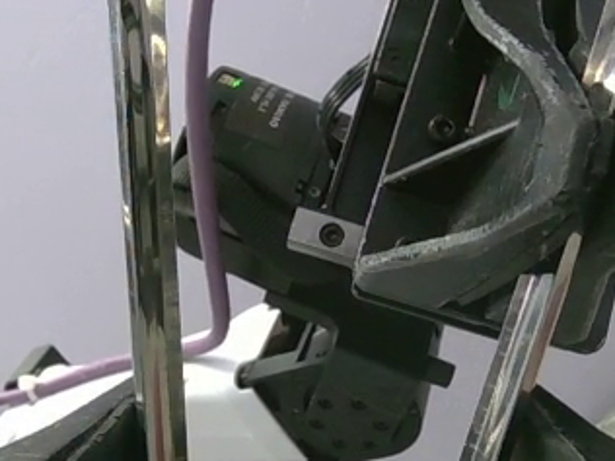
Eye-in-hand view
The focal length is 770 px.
Range to pixel (240,230)?
(A) 135 mm
(B) 35 mm
(C) 268 mm
(D) 68 mm
-> (C) 268 mm
what depth is pixel (51,197) at
(A) 370 mm
(B) 731 mm
(C) 187 mm
(D) 95 mm
-> (B) 731 mm
closer to camera: pixel (131,35) or pixel (327,211)?
(A) pixel (327,211)
(B) pixel (131,35)
-> (B) pixel (131,35)
Need to know how much deeper pixel (294,49) is than pixel (538,448).
(A) 548 mm
(B) 1178 mm
(C) 2532 mm
(D) 5443 mm
-> (A) 548 mm
